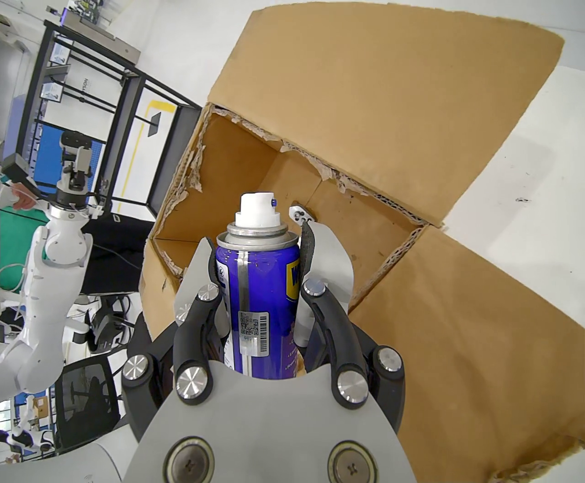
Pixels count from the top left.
Taking depth into account, the spot at (321, 21) and the spot at (354, 185) are 15.7 centimeters apart.
The estimated depth of the spot at (321, 21) from the camera is 18.5 centimeters.
The distance between the lens and the spot at (430, 40) is 12.7 centimeters.
The distance between the lens and the spot at (300, 45) is 19.7 centimeters.
The range from the camera to the spot at (360, 95) is 15.4 centimeters.
The camera depth at the spot at (354, 185) is 16.8 centimeters.
Seen from the camera, of the spot at (436, 28) and the spot at (274, 88) the further one is the spot at (274, 88).
The real-world distance between the spot at (360, 95) and the spot at (274, 88) is approximately 9.8 centimeters.
